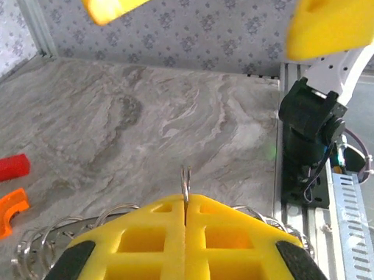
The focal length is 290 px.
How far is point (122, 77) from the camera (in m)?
0.749
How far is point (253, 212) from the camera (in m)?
0.433
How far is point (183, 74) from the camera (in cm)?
74.2
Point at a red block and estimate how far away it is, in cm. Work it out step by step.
Position in the image: (8, 167)
Opposite edges: (5, 157), (11, 179)
Size in the image = √((11 − 5)² + (179 − 157)²) = 23 px
Real size ≈ 3.9 cm
Distance from the camera = focal length × real size / size in the image = 290 × 3.9 / 23 = 49.2 cm
